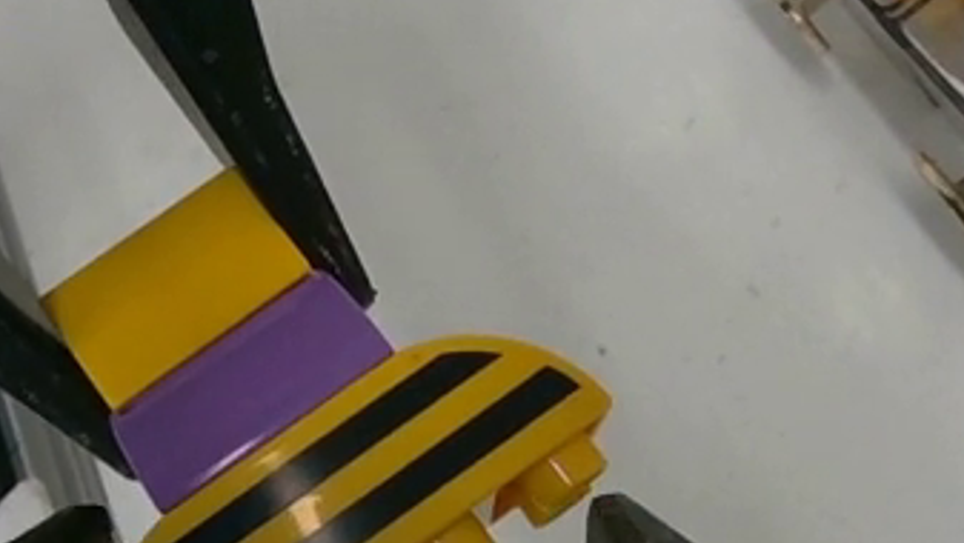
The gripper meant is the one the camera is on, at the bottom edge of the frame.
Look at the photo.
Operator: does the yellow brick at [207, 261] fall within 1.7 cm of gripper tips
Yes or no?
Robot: No
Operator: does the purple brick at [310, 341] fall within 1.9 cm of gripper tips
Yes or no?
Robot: No
